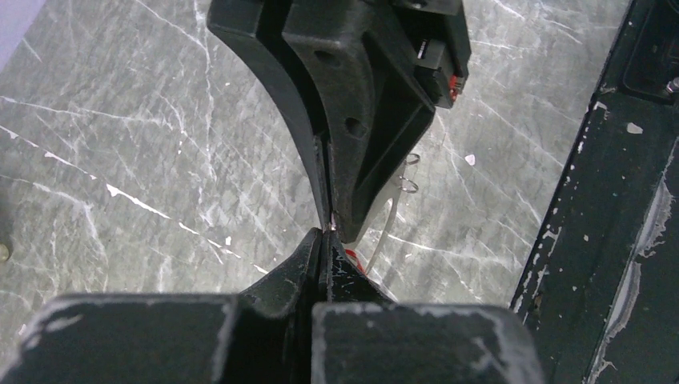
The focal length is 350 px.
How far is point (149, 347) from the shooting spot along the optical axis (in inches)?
1.23

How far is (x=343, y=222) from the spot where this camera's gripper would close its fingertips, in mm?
19

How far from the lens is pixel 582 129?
0.294m

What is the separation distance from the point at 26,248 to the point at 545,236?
21.69 inches

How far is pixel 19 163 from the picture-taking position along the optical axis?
1.433 feet

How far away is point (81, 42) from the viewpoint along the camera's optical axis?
18.24 inches

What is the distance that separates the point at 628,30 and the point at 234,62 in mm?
387

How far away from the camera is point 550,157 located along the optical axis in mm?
294

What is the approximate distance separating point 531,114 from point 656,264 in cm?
14.9

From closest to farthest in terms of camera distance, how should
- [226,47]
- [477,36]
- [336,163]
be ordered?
[336,163]
[477,36]
[226,47]

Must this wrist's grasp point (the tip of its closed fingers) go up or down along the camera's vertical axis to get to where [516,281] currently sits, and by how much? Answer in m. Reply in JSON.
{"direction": "down", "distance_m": 0.053}

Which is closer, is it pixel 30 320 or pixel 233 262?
pixel 233 262

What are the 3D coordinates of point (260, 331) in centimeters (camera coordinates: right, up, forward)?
(-1.0, -1.7, 4.2)

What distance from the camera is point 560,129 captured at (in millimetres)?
297

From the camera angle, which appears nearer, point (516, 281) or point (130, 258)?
point (516, 281)

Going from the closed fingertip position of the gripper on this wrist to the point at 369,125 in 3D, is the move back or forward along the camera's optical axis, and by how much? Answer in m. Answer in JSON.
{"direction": "back", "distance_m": 0.034}

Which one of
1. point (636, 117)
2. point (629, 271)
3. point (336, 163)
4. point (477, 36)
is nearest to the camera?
point (336, 163)

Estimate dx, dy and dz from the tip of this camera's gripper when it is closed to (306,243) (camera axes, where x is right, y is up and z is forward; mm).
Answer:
(-5, 0, -27)

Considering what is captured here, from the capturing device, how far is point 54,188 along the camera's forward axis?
41.4 cm

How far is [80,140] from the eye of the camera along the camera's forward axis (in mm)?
422

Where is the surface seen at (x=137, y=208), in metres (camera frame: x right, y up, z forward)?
(-0.223, -0.016, 0.380)

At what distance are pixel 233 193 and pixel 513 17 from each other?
0.327 metres

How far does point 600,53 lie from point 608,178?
0.383ft

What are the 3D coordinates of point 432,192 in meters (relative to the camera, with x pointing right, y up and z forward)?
(0.084, 0.002, 0.310)

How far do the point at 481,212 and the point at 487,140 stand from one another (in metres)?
0.066

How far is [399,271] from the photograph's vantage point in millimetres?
301

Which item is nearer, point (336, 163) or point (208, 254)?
point (336, 163)
